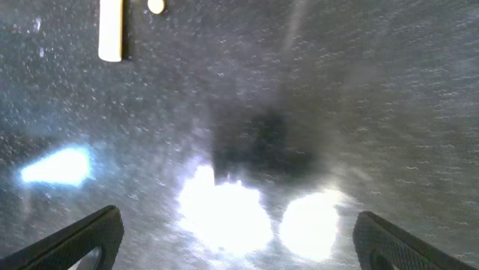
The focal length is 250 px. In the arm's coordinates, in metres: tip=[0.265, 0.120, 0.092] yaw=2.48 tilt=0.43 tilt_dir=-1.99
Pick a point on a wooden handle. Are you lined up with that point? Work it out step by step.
Wooden handle: pixel (111, 31)
Spot straight below the gripper: (253, 167)
Error right in the image ≈ -0.112 m
Error up in the image ≈ 0.104 m
Image right, in the arm's axes = (cos(yaw), sin(yaw)) = (cos(2.48), sin(2.48)) = (-0.789, 0.614)
Image up, in the arm's axes = (-sin(yaw), cos(yaw)) = (-0.614, -0.789)
Move = error right * image right + error up * image up = -0.112 * (-0.789, 0.614) + 0.104 * (-0.614, -0.789) = (0.025, -0.151) m
Goal = tip + move = (0.265, 0.120) + (0.025, -0.151) = (0.290, -0.031) m
Distance to move = sqrt(0.025^2 + (-0.151)^2) = 0.153 m
Lined up (within 0.02 m)? 0.153 >= 0.02, so no
